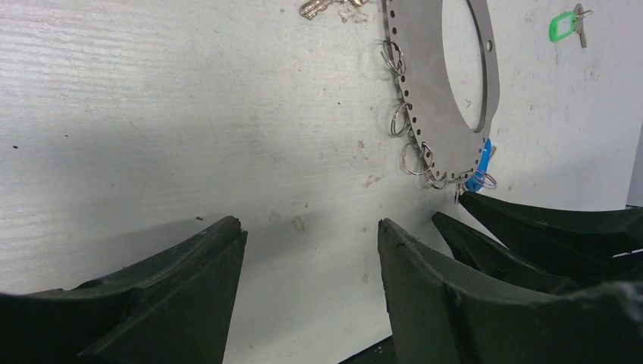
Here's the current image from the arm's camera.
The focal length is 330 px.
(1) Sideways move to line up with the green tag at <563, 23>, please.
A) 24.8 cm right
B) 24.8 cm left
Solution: A
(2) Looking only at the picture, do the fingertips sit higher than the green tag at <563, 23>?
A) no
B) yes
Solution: A
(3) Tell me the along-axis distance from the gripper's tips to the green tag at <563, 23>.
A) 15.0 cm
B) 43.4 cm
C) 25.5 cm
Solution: C
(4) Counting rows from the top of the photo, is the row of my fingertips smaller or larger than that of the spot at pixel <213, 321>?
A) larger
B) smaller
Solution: B
